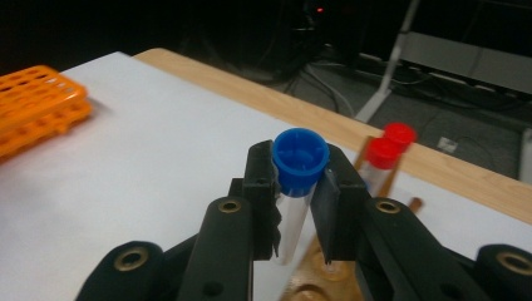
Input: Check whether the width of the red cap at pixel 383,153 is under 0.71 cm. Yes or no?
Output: no
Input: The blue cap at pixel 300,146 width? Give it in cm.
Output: 1.7 cm
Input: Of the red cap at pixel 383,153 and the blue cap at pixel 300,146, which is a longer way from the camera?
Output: the red cap
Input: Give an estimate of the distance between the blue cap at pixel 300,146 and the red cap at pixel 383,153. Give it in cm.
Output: 9.6 cm
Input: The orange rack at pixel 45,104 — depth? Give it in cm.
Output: 34.4 cm
